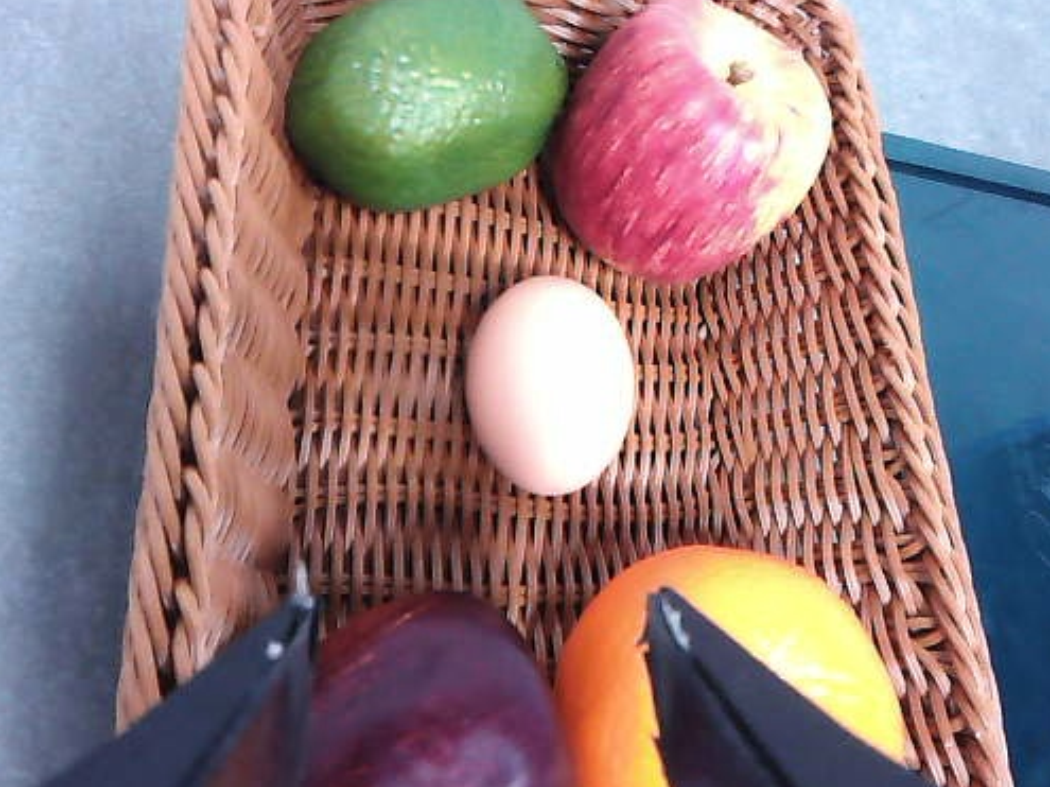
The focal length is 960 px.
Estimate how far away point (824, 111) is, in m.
0.262
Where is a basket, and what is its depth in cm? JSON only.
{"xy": [310, 442], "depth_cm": 25.0}
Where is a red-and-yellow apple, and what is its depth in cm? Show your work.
Pixel: (692, 136)
Endpoints: (613, 261), (762, 29)
Size in the image = √((762 − 613)² + (261 − 29)²) = 276 px
True size ≈ 7.5 cm
Depth = focal length × true size ÷ size in the image = 960 × 7.5 ÷ 276 = 26.1 cm
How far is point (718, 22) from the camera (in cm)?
26.2
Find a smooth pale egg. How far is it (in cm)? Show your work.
Pixel: (546, 363)
Endpoints: (551, 276), (551, 495)
Size in the image = 495 − 276 = 219 px
True size ≈ 5.8 cm
Depth = focal length × true size ÷ size in the image = 960 × 5.8 ÷ 219 = 25.4 cm
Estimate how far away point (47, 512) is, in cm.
23.3
